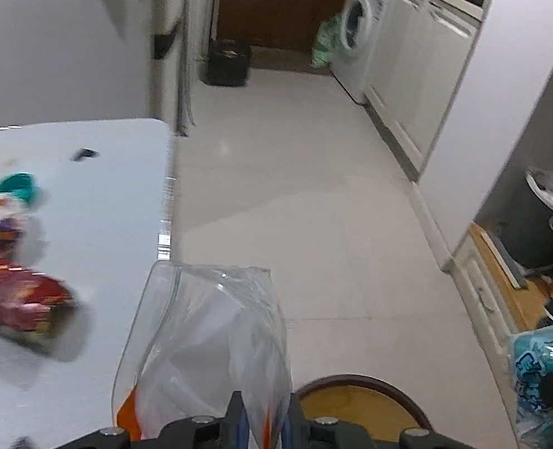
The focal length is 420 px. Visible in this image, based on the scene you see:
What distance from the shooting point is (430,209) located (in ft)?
5.498

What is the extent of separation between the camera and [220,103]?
2273 mm

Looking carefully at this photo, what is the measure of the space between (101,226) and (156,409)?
0.899 ft

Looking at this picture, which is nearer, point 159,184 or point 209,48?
point 159,184

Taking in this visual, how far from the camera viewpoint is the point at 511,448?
3.289 feet

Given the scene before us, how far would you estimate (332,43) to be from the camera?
283.9 cm

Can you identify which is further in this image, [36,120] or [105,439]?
[36,120]

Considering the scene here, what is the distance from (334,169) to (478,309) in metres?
0.923

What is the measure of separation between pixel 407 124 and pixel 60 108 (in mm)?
1545

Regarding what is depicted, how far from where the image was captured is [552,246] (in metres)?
1.144

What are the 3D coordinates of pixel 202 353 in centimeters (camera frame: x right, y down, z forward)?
(-2.6, 4.5, 13.8)

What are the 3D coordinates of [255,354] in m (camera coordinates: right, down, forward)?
(-0.007, 0.043, 0.133)

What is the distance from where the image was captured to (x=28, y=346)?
0.866ft

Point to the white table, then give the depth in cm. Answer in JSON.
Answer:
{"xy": [112, 167], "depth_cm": 43.8}

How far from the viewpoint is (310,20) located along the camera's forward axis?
289.3 cm

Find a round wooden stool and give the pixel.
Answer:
[357, 412]

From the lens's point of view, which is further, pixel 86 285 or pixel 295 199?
pixel 295 199

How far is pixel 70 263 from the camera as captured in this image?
330 mm

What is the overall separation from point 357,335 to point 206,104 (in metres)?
1.557
